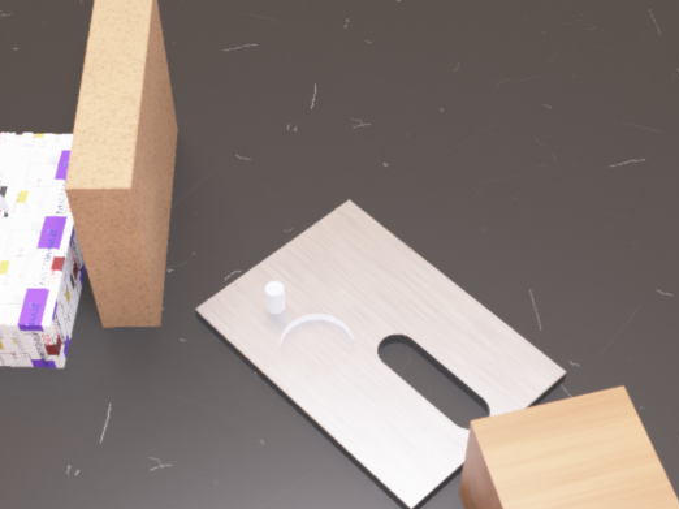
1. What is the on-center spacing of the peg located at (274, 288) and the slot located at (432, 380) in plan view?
4.0 inches
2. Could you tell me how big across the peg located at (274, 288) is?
0.4 inches
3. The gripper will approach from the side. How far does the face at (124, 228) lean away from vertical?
0 degrees
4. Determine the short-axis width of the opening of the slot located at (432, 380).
0.9 inches
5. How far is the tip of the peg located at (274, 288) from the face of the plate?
0.7 inches
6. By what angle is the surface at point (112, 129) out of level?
0 degrees
